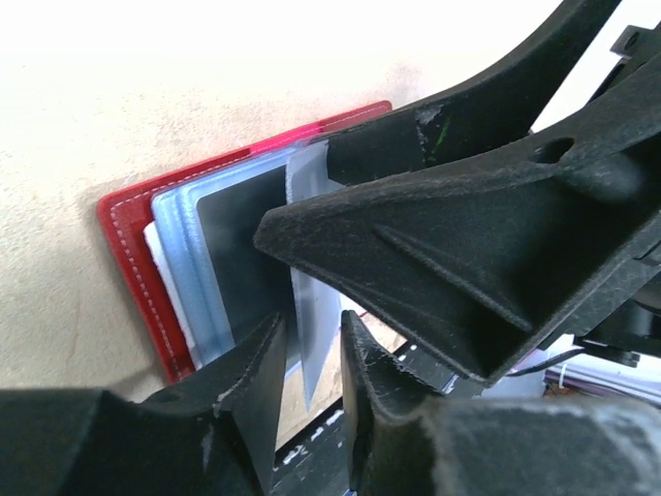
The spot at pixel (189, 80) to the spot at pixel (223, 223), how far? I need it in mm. Estimated: 48 millimetres.
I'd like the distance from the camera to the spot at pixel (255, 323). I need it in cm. Looks like 15.3 centimetres.
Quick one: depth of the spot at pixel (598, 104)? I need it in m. Close to 0.085 metres.
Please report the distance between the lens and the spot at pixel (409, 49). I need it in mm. Somewhere near 230 millimetres.
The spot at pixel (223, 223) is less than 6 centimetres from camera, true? No.
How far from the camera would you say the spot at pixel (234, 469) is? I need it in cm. Maybe 6.8 centimetres.
